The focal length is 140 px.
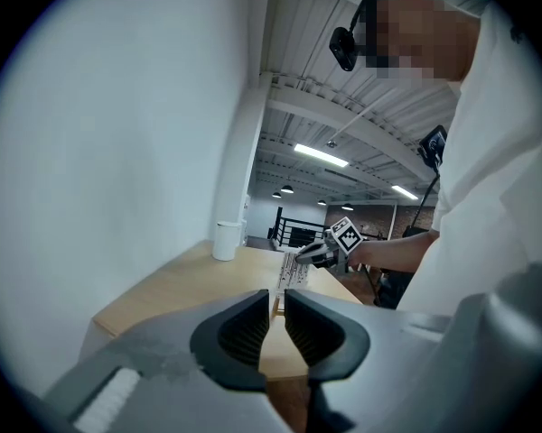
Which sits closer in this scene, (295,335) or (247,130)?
(295,335)

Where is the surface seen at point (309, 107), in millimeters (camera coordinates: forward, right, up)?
(1638, 549, 1572)

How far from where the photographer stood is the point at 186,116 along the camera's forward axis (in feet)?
1.66

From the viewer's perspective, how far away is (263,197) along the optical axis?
4514 mm

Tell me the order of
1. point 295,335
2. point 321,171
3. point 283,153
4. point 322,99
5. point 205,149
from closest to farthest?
point 295,335
point 205,149
point 322,99
point 283,153
point 321,171

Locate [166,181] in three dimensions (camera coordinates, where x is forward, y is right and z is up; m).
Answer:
(0.507, -0.456, 0.154)

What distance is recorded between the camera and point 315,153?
2.43m

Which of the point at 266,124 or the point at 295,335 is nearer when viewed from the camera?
the point at 295,335

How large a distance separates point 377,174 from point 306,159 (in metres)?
2.24

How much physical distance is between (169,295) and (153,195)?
1.246 ft

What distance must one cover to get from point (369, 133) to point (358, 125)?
0.837 ft

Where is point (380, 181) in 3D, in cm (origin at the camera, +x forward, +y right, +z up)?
(361.6, 348.7, 112.4)

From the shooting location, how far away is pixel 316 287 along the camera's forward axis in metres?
0.67

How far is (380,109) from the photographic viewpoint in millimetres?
1444

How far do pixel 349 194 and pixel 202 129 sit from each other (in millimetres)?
4886

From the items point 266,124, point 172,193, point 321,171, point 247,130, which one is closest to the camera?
point 172,193

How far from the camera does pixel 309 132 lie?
8.439ft

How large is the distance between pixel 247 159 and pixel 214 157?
1.484ft

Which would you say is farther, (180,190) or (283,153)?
(283,153)

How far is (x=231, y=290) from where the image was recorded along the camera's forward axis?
514mm

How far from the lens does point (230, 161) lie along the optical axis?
4.444ft

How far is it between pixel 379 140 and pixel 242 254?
274.2 cm

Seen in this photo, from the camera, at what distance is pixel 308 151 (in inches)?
93.81
